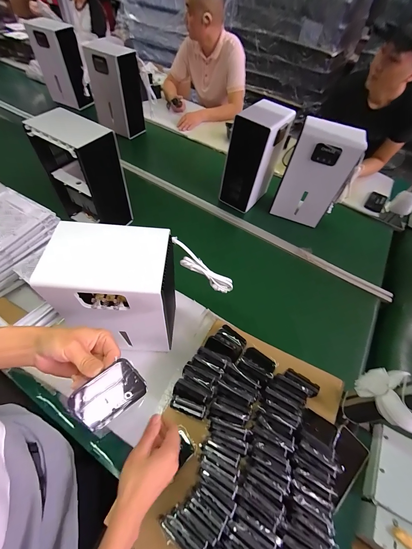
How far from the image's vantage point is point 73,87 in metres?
1.50

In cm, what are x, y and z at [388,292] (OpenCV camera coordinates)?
(64.8, 6.3, 83.8)

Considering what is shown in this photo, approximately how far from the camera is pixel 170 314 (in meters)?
0.72

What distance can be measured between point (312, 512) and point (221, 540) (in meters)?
0.18

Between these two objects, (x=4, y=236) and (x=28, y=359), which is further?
(x=4, y=236)

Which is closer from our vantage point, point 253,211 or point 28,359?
point 28,359

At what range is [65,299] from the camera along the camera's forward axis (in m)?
0.41

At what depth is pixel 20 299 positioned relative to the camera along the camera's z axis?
0.73m

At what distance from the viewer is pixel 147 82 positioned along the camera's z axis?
4.167 feet

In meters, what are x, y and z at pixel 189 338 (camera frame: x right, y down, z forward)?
(-0.047, 0.186, 0.685)

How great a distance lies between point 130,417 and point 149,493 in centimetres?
24.2

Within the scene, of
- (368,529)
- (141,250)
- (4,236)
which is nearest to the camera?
(141,250)

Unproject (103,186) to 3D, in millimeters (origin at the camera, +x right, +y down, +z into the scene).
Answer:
(-308, -262, 705)

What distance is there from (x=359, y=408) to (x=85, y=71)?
1.94 metres

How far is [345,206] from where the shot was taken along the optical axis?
3.726 feet

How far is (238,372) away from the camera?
0.58 m

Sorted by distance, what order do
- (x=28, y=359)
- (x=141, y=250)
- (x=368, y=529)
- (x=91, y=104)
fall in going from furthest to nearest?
(x=91, y=104) → (x=368, y=529) → (x=141, y=250) → (x=28, y=359)

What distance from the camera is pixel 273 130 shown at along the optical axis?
2.559ft

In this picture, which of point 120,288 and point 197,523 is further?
point 197,523

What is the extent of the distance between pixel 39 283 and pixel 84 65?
1.54 metres

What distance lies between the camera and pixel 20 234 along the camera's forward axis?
67.6 centimetres

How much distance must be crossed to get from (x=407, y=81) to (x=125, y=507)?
1594mm

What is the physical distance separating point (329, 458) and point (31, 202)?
1.04m
